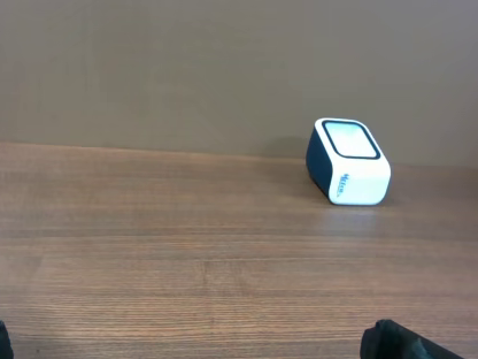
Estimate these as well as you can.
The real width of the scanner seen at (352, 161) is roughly 116 millimeters.
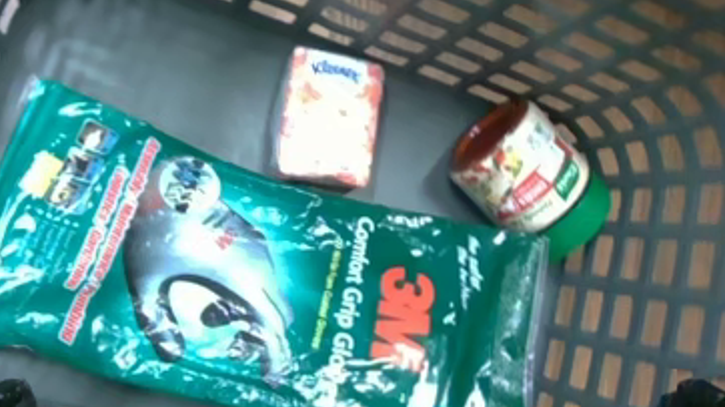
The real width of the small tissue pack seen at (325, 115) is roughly 57 millimeters.
